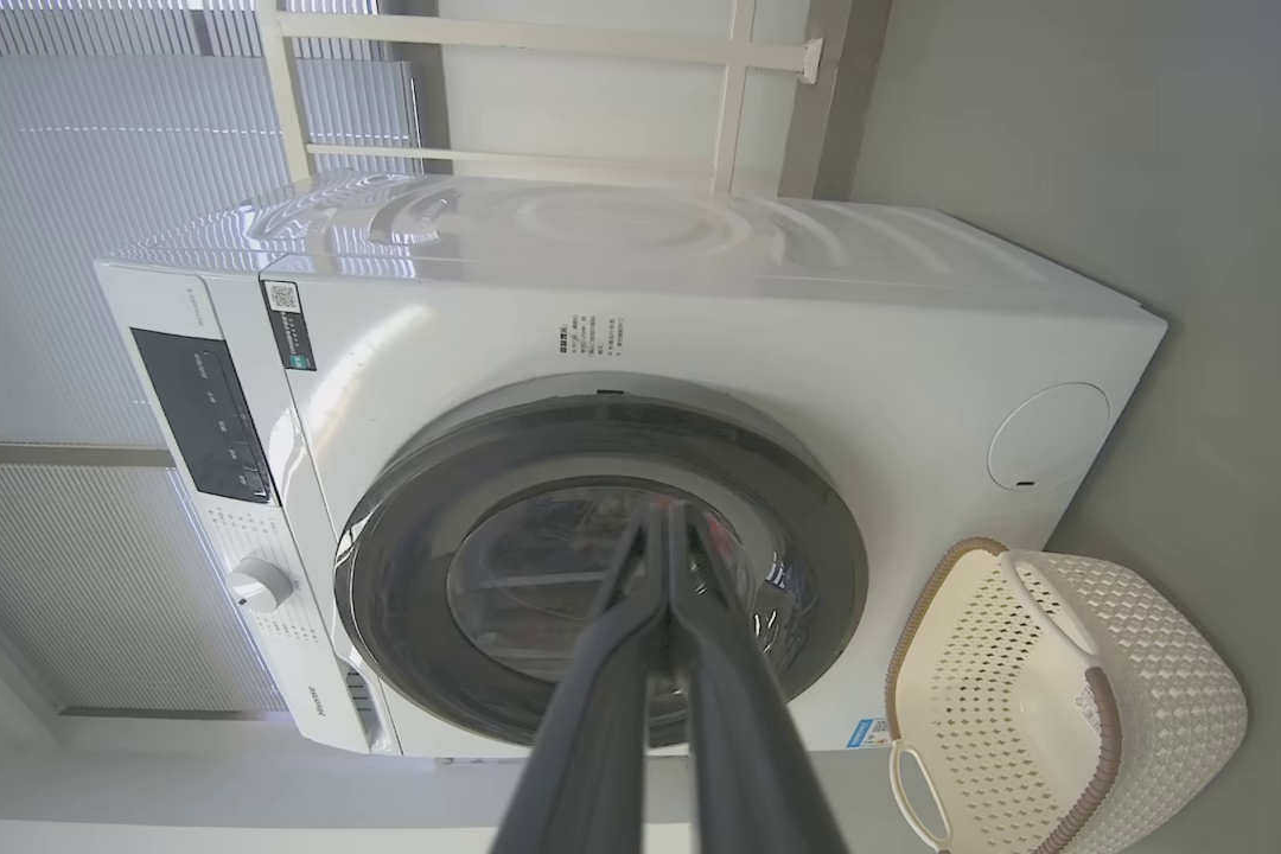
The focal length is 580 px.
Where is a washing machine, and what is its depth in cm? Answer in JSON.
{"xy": [463, 363], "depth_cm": 39.9}
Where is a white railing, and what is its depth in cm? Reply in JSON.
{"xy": [731, 51], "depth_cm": 91.8}
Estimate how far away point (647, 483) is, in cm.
40.9
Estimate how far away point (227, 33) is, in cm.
87.0
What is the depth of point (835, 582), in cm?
48.3
